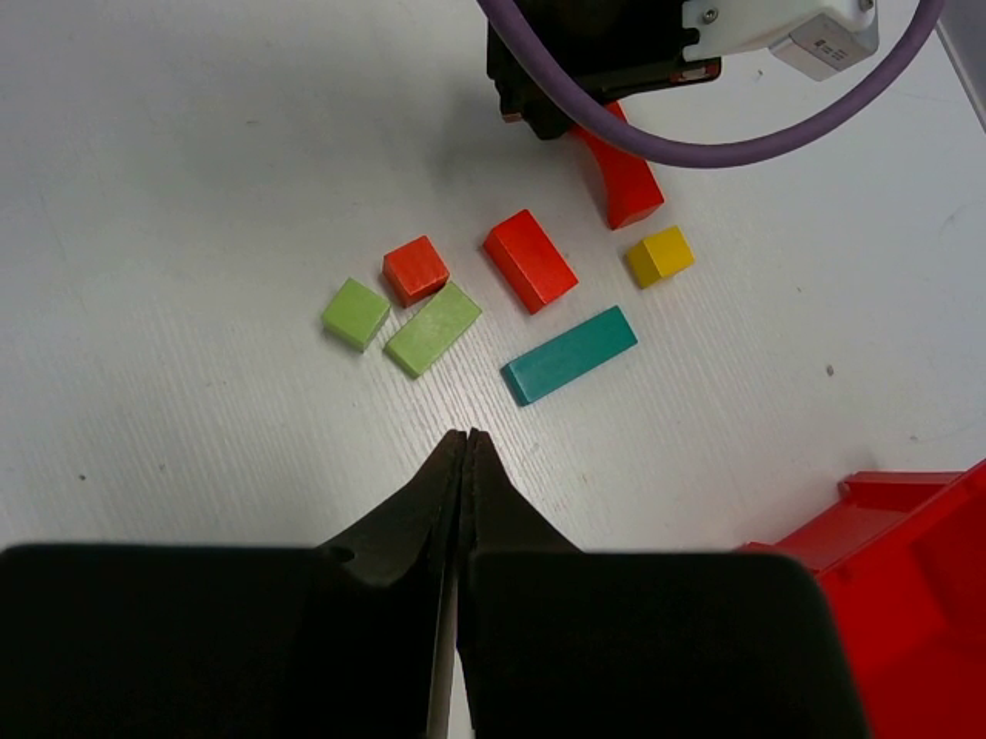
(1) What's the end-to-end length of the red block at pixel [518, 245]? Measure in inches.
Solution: about 1.9 in
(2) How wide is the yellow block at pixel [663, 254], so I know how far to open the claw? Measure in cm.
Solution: about 2.4 cm
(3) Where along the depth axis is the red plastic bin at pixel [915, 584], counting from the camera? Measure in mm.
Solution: about 369 mm
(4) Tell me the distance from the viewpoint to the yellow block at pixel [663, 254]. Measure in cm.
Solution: about 34.1 cm
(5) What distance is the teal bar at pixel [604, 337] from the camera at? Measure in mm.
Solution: about 339 mm
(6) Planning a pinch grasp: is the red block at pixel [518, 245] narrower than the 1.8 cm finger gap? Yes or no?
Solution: no
